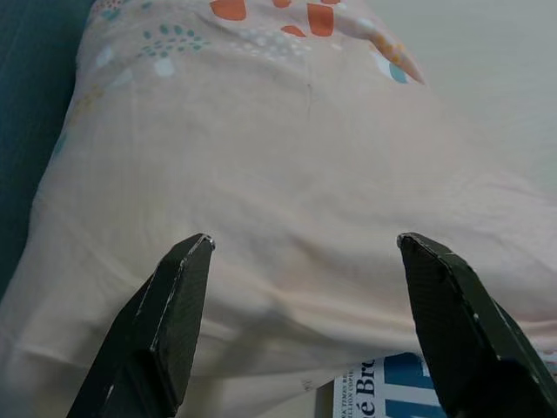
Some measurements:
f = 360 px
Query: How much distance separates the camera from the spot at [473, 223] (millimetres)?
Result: 198
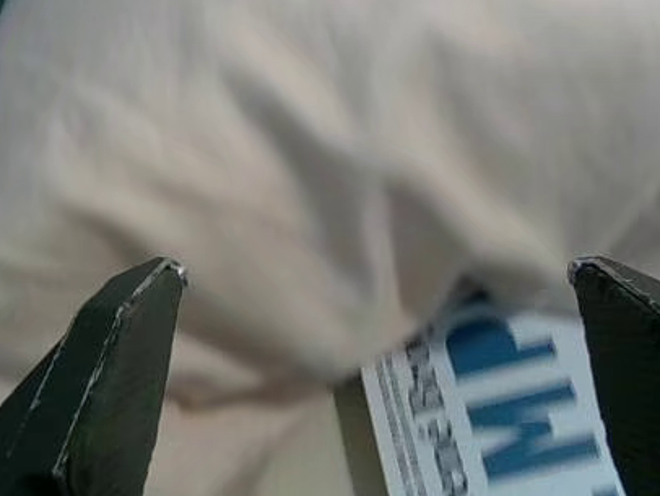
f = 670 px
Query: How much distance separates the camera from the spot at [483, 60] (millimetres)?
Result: 187
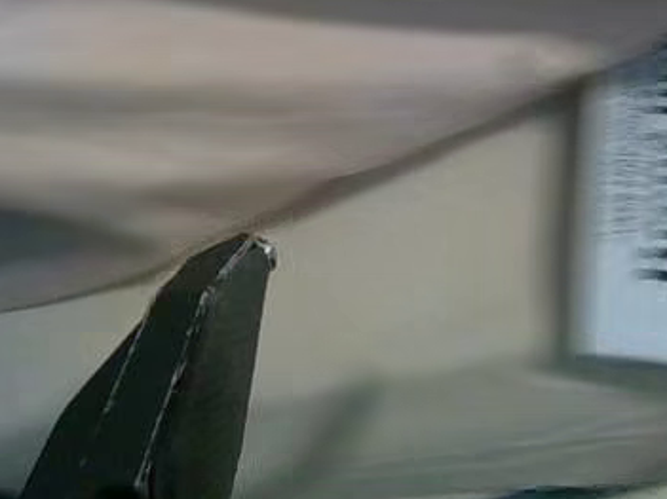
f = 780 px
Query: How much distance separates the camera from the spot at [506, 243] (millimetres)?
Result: 225
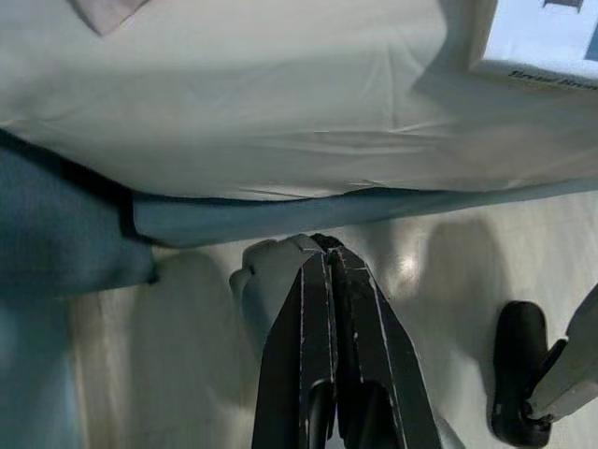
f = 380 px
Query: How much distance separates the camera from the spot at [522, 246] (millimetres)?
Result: 628
